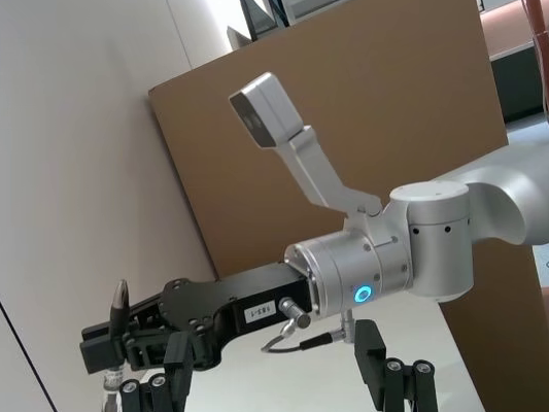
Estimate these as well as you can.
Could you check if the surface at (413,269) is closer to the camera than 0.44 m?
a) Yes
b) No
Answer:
a) Yes
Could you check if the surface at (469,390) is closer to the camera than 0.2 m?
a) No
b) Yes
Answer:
a) No
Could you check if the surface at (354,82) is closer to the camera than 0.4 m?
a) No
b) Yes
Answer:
a) No
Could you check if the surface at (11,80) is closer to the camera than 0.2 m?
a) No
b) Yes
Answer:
a) No
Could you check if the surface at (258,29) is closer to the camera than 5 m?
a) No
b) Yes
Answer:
b) Yes
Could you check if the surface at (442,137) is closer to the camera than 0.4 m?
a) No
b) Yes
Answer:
a) No
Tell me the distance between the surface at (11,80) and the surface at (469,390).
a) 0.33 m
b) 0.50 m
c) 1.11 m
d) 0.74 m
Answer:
d) 0.74 m
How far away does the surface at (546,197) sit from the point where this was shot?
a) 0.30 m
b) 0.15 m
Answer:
a) 0.30 m
